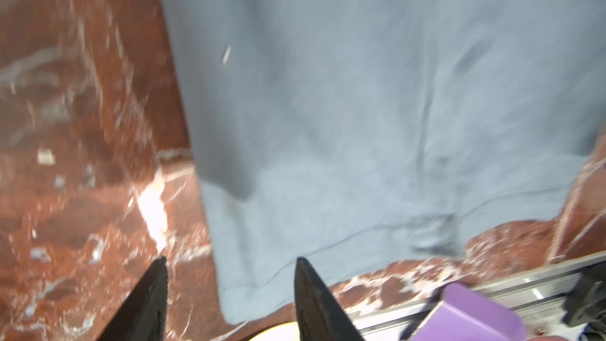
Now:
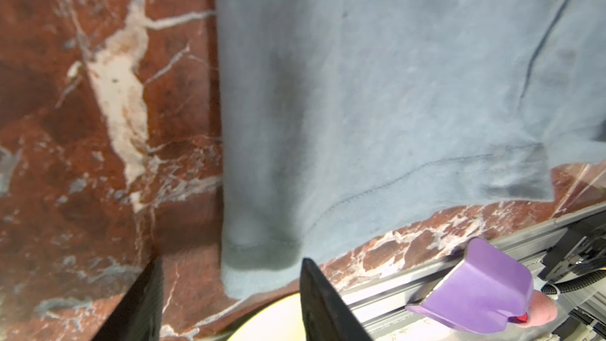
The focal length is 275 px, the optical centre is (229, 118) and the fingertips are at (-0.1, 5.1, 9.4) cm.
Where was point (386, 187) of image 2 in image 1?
[329, 248]
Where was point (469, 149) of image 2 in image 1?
[393, 220]
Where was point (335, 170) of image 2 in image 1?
[284, 240]
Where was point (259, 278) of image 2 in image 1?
[245, 309]
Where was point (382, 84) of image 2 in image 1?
[302, 192]
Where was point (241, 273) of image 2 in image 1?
[232, 305]
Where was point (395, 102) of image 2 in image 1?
[318, 197]
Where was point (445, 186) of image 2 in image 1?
[383, 246]
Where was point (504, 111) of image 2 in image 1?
[408, 196]
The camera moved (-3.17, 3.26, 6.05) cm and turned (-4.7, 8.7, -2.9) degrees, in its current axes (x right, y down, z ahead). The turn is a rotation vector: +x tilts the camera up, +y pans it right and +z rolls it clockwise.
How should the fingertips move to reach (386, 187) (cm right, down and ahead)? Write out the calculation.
Match in image 1: (329, 248)
Lens distortion: small
Corrected for the turn = (329, 248) rotated by (4.7, -8.7, 2.9) degrees = (276, 220)
Disparity in x = 276 - 386 = -110 px
Pixels from centre = 276 - 229 = 47 px
Depth = (focal length * move right - pixels from centre * move ahead) / disparity = (275 * (-3.17) - 47 * 6.05) / (-110) = (-871.75 - 284.35) / (-110) = -1156.1 / (-110) = 10.5 cm
Right of the camera = (x - centre x) * depth / focal length = (386 - 229) * 10.5 / 275 = 6.0 cm
Down from the camera = (y - centre y) * depth / focal length = (187 - 118) * 10.5 / 275 = 2.6 cm
From the fingertips = (right, down, depth) - fingertips = (6.0, 2.6, 10.5) - (-0.1, 5.1, 9.4) = (6.1, -2.5, 1.1) cm
Would closing now pinch that exact spot? no
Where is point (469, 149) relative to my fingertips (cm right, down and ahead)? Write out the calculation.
Match in image 1: (393, 220)
Lens distortion: small
Corrected for the turn = (393, 220) rotated by (4.7, -8.7, 2.9) degrees = (333, 195)
Disparity in x = 333 - 469 = -136 px
Pixels from centre = 333 - 229 = 104 px
Depth = (focal length * move right - pixels from centre * move ahead) / disparity = (275 * (-3.17) - 104 * 6.05) / (-136) = (-871.75 - 629.2) / (-136) = -1500.95 / (-136) = 11.0 cm
Right of the camera = (x - centre x) * depth / focal length = (469 - 229) * 11.0 / 275 = 9.6 cm
Down from the camera = (y - centre y) * depth / focal length = (149 - 118) * 11.0 / 275 = 1.2 cm
From the fingertips = (right, down, depth) - fingertips = (9.6, 1.2, 11.0) - (-0.1, 5.1, 9.4) = (9.7, -3.9, 1.6) cm
Would closing now pinch that exact spot? no
